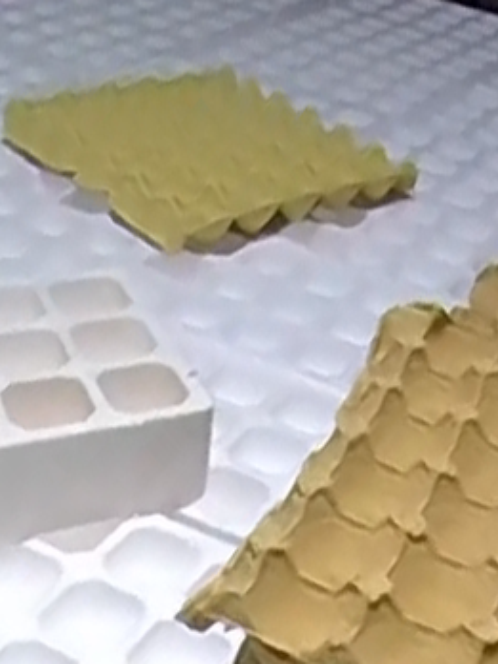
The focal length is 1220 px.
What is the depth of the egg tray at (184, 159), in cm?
123.3
